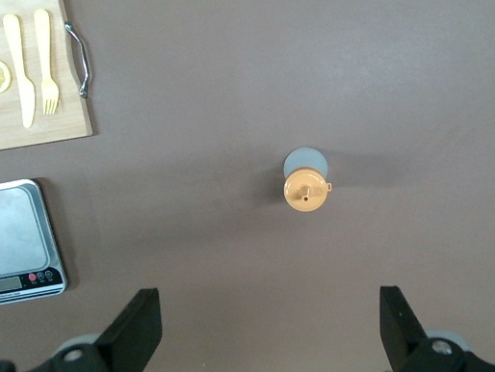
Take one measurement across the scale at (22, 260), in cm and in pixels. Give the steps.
Real size: about 20.5 cm
Edges: (6, 182), (27, 299)
Apparent size = sqrt((27 - 6)^2 + (299 - 182)^2) = 119 px
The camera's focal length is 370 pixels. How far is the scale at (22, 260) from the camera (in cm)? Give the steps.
Depth = focal length * real size / apparent size = 370 * 20.5 / 119 = 63.7 cm
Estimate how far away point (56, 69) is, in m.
0.58
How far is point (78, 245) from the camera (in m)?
0.64
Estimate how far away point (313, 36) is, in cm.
58.1
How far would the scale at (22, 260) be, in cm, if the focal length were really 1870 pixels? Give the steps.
Depth = focal length * real size / apparent size = 1870 * 20.5 / 119 = 322.1 cm
